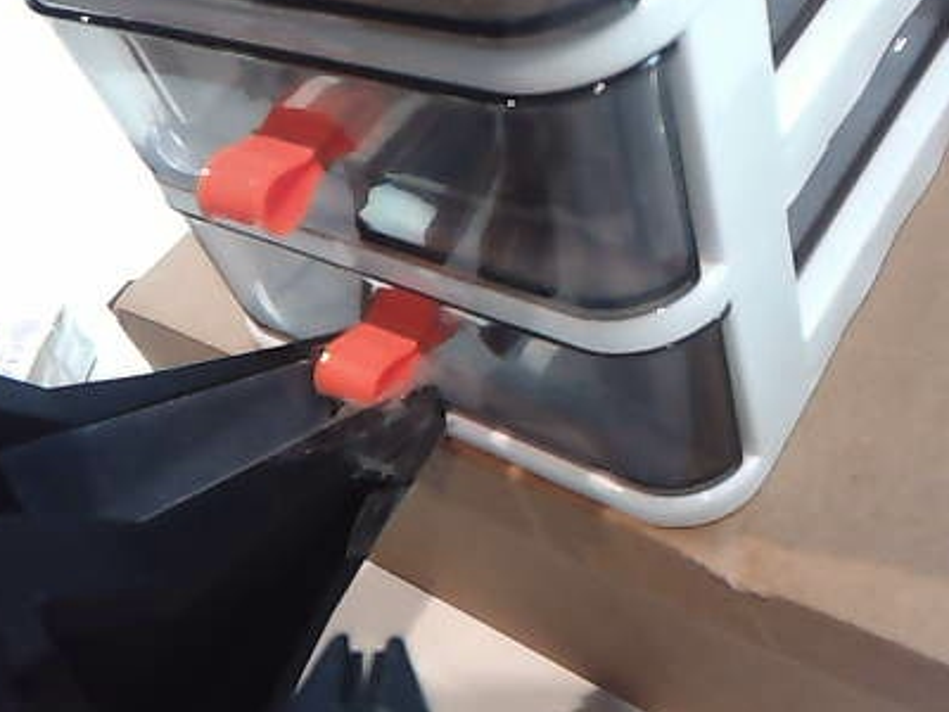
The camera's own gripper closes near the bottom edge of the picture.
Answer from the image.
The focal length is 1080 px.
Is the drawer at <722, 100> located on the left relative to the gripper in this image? no
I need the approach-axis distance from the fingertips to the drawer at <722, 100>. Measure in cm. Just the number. 7.6
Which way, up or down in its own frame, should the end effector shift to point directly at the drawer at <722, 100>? up
